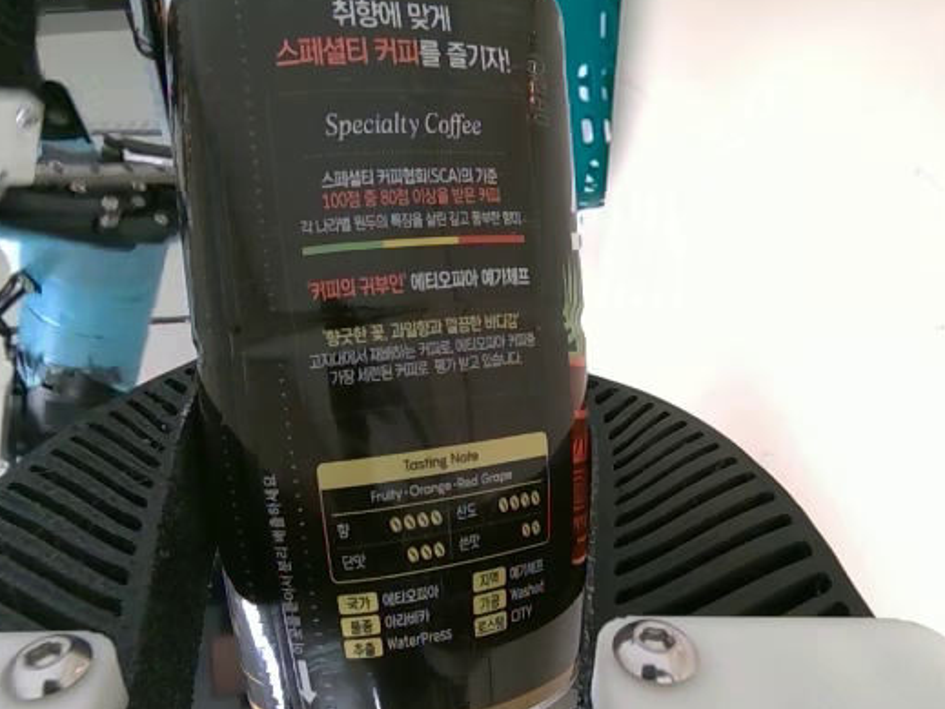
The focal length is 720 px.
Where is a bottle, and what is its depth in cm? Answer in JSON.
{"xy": [399, 321], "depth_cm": 9.0}
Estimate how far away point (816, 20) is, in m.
0.318
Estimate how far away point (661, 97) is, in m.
0.439
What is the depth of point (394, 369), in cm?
9.1
